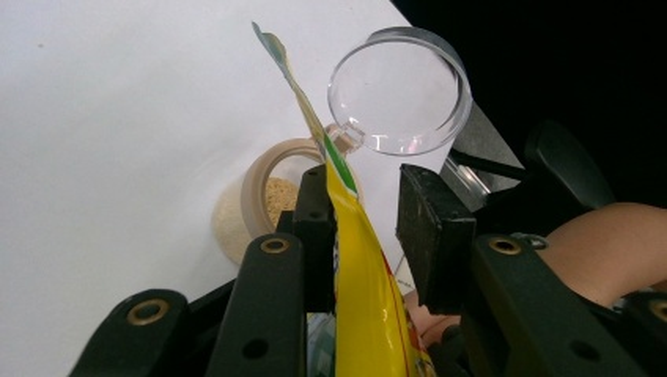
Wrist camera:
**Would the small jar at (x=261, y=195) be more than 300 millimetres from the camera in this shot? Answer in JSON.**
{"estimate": false}

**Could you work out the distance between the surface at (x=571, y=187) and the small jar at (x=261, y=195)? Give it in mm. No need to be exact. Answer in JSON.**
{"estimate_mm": 358}

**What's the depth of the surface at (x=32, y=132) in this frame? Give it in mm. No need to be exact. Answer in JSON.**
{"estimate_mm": 221}

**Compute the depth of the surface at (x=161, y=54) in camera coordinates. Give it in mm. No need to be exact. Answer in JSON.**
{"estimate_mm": 276}

